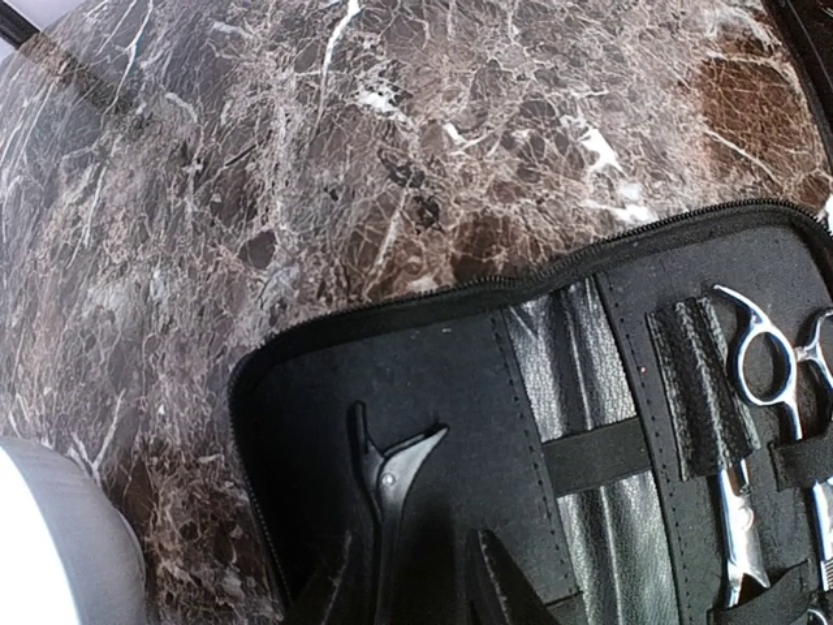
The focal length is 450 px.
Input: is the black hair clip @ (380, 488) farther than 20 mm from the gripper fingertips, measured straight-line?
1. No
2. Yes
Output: 2
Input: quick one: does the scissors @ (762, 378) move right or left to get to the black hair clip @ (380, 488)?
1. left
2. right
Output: 1
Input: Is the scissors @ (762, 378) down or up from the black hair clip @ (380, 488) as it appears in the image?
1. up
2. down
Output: 1
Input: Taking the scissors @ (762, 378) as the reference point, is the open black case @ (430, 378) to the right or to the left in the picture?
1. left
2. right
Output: 1
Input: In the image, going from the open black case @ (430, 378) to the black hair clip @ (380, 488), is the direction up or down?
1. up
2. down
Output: 2
